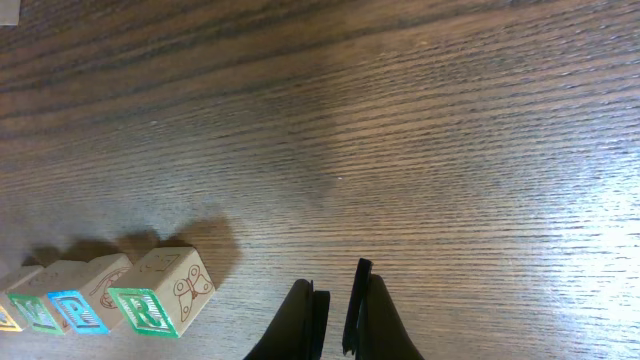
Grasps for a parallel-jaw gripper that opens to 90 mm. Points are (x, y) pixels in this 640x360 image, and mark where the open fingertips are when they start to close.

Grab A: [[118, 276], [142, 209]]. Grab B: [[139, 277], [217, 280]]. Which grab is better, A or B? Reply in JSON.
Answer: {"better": "B", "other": "slips"}

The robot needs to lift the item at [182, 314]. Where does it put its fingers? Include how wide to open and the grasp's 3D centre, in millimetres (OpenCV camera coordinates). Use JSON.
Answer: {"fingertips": [[140, 238], [210, 317]], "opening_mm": 55, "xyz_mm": [-73, 52, 167]}

